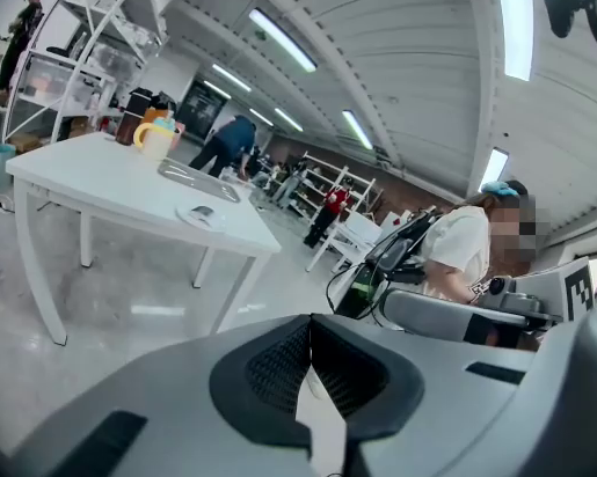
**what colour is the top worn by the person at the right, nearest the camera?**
White

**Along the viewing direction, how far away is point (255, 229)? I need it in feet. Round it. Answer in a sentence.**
Point (255, 229) has a depth from the camera of 2 feet.

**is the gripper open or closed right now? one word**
Closed

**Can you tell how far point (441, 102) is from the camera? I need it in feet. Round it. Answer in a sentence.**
The picture puts point (441, 102) at a depth of 5 feet.

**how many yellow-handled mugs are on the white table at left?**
There is one.

